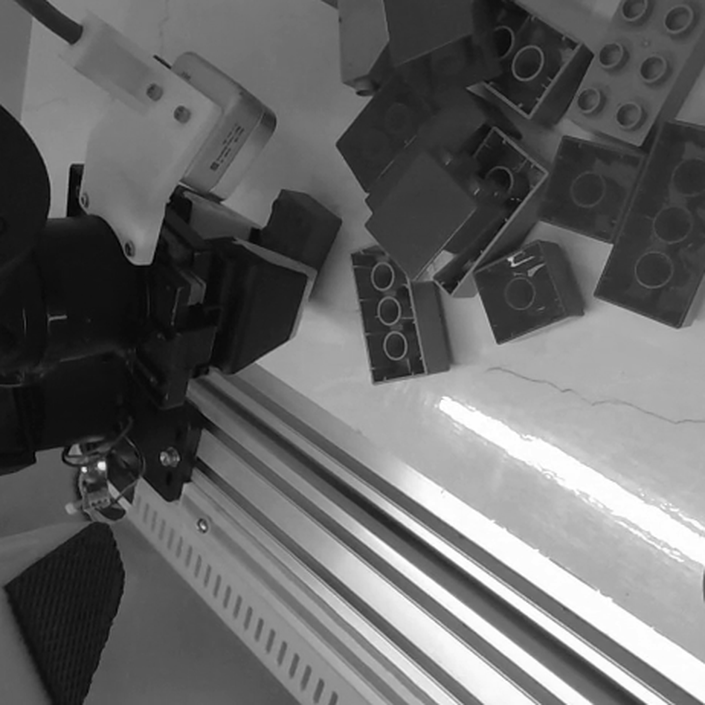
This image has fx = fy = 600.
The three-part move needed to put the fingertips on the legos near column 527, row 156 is 4.4 cm right, 3.2 cm up and 16.5 cm forward.
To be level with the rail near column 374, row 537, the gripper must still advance 16.5 cm.
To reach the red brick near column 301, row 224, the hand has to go left.
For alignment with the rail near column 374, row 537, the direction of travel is left.
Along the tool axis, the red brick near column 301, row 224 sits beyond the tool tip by 22.8 cm.
